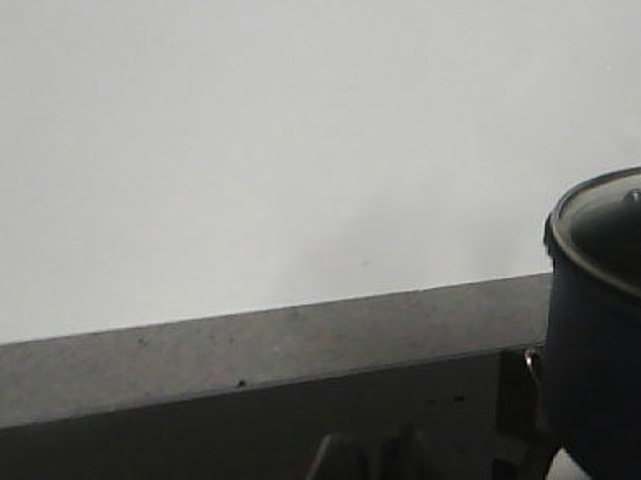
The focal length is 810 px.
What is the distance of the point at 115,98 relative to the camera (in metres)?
0.478

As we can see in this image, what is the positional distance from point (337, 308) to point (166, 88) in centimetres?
18.2

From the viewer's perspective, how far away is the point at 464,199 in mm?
555

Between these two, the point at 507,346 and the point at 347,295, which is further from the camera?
the point at 347,295

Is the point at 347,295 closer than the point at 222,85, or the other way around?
the point at 222,85

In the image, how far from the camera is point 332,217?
539 mm

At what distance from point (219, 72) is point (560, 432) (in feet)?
0.942

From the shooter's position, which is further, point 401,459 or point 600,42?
point 600,42

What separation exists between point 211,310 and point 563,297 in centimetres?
30.1

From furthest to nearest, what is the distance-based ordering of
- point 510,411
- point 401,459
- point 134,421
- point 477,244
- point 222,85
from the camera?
1. point 477,244
2. point 222,85
3. point 134,421
4. point 510,411
5. point 401,459

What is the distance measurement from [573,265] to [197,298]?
31.2cm

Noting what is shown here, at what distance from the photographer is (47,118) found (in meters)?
0.474

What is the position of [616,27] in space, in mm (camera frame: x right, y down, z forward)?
(194, -139, 529)

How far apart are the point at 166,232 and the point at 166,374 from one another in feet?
0.295

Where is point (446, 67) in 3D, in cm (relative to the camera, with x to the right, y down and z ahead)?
(7.9, -10.9, 51.4)

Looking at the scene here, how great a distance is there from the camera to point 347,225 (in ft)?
1.784

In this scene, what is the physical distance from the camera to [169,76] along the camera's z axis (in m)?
0.480

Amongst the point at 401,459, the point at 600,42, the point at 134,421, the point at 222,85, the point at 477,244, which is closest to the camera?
the point at 401,459

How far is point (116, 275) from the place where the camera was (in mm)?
523

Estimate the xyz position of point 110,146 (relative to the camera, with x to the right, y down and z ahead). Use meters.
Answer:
(-0.122, -0.054, 0.489)

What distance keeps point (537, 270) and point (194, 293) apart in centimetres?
24.8

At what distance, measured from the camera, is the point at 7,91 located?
46.3 cm

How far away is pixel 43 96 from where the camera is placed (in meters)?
0.469
